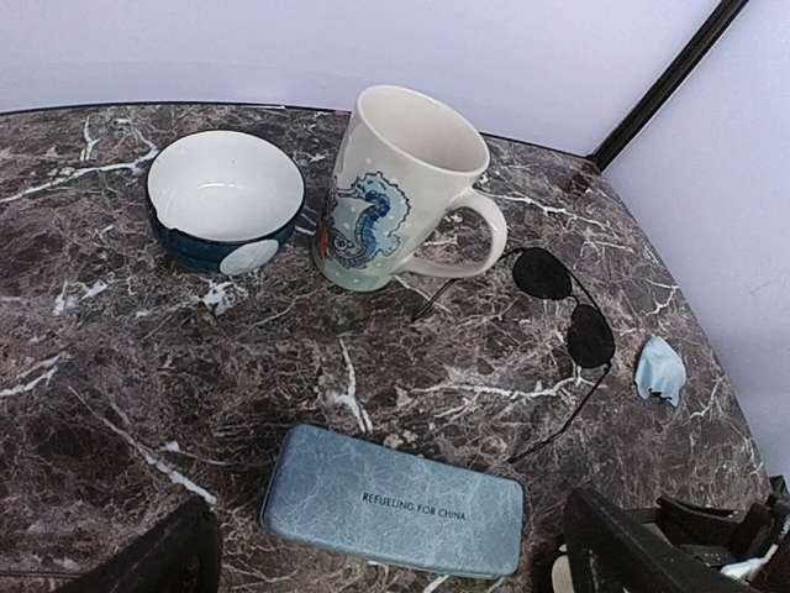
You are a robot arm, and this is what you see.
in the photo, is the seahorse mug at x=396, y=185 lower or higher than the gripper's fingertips The seahorse mug at x=396, y=185 is higher in the photo.
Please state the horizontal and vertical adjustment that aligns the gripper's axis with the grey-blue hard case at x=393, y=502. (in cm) Move the gripper 0.2 centimetres right and 10.8 centimetres down.
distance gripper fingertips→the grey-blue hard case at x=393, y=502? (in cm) 14.3 centimetres, roughly.
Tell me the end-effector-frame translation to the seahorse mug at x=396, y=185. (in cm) The TCP reaches the seahorse mug at x=396, y=185 after a tool-frame translation of 0.4 centimetres right, 4.9 centimetres up and 18.3 centimetres forward.
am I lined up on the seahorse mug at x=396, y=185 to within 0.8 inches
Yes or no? No.
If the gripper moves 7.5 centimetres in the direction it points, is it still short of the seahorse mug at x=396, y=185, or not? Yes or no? Yes.
